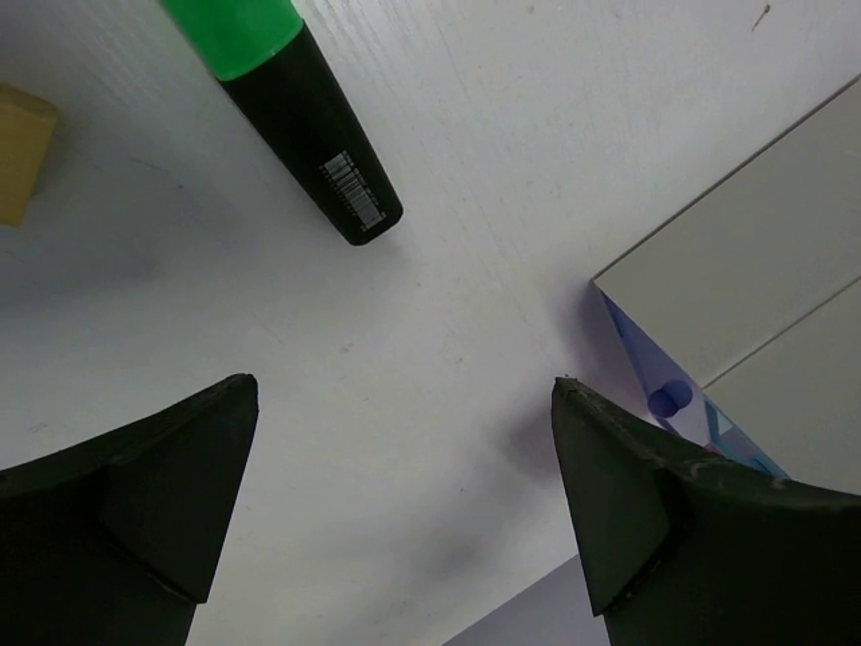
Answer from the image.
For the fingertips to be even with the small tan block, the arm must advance 3.5 cm.
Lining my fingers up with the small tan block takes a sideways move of 8.8 cm left.
